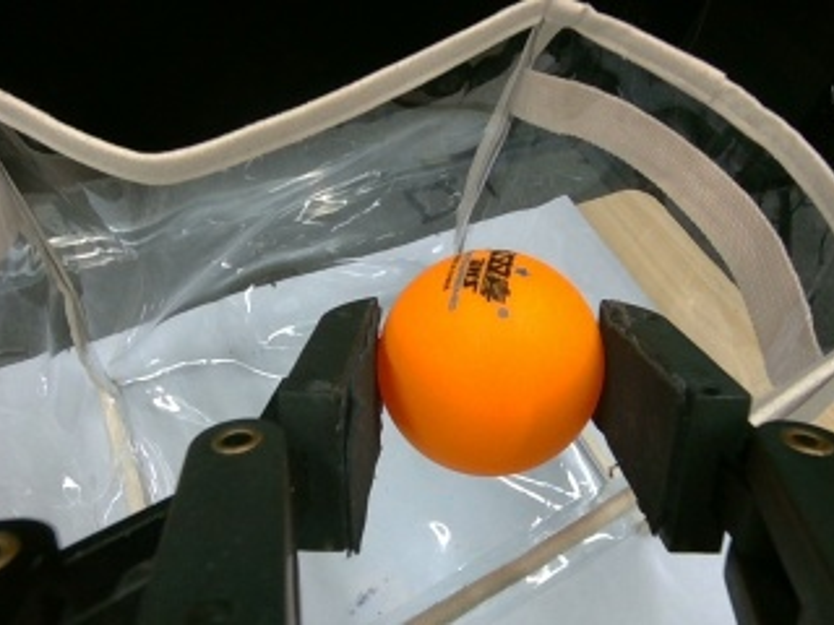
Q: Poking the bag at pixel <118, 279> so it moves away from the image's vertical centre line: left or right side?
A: Right.
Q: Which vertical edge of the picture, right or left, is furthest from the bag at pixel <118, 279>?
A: Right.
